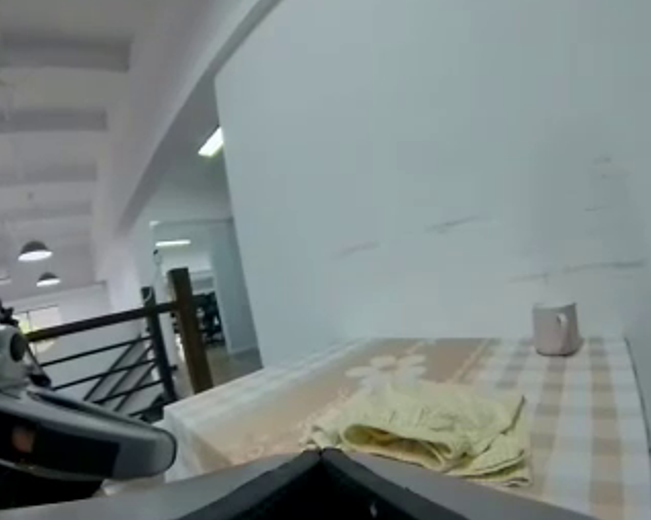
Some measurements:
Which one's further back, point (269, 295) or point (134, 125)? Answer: It would be point (134, 125).
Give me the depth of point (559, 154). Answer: Point (559, 154) sits about 53 cm away.
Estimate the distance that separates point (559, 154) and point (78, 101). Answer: It comes to 480 cm.
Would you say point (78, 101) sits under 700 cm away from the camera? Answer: Yes.
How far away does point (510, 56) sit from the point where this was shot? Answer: Maybe 57 cm.
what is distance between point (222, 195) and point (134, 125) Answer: It comes to 228 cm.
